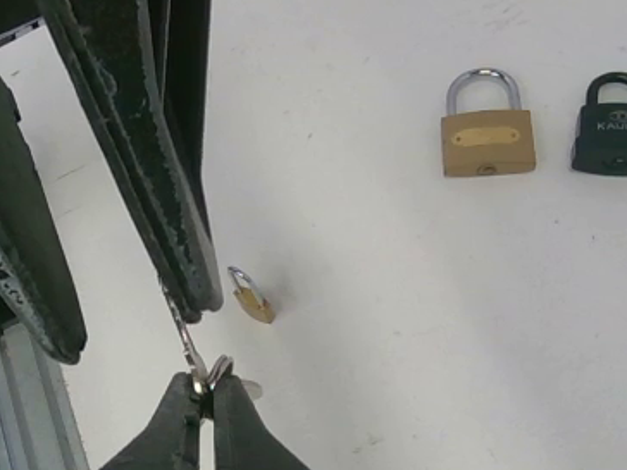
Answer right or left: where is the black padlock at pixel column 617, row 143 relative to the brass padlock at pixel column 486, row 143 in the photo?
Right
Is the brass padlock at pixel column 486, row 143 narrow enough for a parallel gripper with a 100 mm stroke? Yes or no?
Yes
